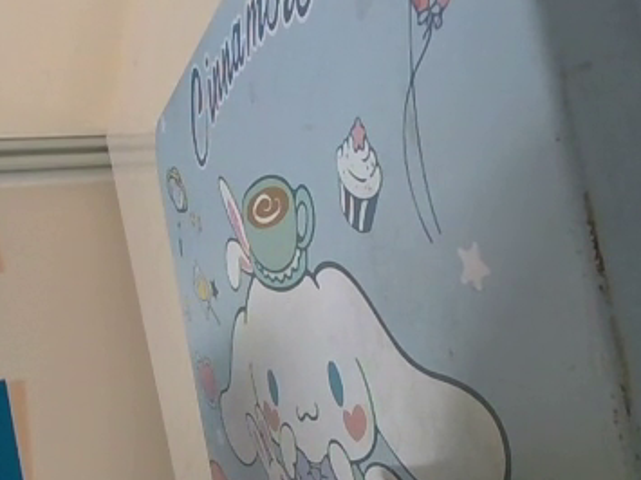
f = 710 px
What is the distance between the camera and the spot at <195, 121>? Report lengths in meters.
About 0.184 m
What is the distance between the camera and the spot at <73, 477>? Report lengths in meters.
About 0.724 m
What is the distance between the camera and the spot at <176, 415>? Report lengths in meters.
About 0.650 m
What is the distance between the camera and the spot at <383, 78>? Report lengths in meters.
About 0.102 m
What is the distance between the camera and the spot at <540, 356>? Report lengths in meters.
About 0.077 m
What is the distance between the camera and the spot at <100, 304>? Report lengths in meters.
About 0.793 m
